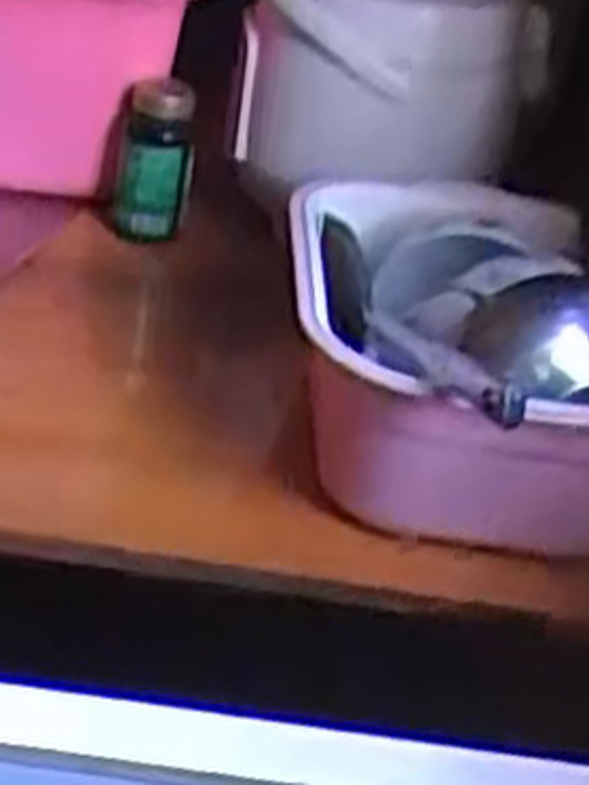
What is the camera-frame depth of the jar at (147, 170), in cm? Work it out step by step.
Edge pixels: (168, 76), (142, 242)
Physical size across the view ~ 12.7 cm
Size in pixels = sqrt((168 - 142)**2 + (242 - 76)**2) = 168 px
Focal length ~ 1480 px
Distance = focal length * physical size / size in pixels = 1480 * 12.7 / 168 = 111.9 cm
